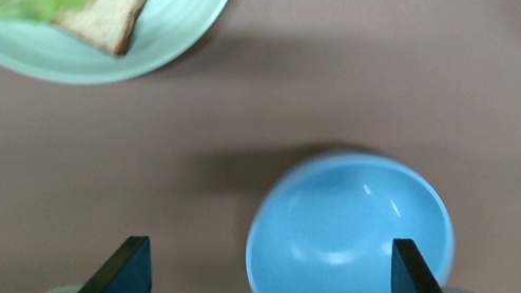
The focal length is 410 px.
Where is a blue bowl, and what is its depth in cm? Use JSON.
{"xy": [327, 226], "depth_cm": 30.2}
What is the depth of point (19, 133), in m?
0.277
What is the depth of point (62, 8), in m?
0.243
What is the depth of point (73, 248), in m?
0.298
